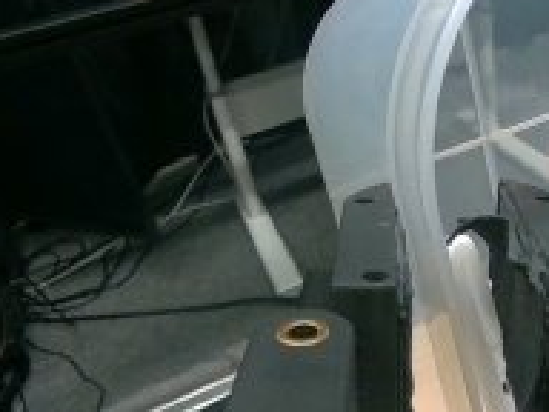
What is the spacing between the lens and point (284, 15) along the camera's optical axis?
6.135 feet

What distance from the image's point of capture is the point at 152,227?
1.626m

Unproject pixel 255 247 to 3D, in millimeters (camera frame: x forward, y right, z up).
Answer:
(1649, -41, -109)

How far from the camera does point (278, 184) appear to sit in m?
1.884

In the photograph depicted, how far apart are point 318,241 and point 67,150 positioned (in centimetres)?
62.4

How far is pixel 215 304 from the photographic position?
150.2 cm

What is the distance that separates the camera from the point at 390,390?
0.083m

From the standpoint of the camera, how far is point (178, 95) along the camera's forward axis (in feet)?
6.007

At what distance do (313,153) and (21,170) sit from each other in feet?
2.620

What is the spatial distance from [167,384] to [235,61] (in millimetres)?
910

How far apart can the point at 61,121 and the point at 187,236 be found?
43.2 cm

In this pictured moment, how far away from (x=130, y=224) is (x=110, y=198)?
77 millimetres

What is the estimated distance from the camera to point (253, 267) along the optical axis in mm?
1583

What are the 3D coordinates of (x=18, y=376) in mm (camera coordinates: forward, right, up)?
(1442, -538, -370)

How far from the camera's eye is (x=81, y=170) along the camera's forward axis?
1.589 m

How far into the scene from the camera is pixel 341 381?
0.066 m

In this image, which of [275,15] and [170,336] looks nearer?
[170,336]

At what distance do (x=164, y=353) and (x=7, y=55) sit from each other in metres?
0.740

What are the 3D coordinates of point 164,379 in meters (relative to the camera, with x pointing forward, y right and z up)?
(1.349, -0.224, -0.365)
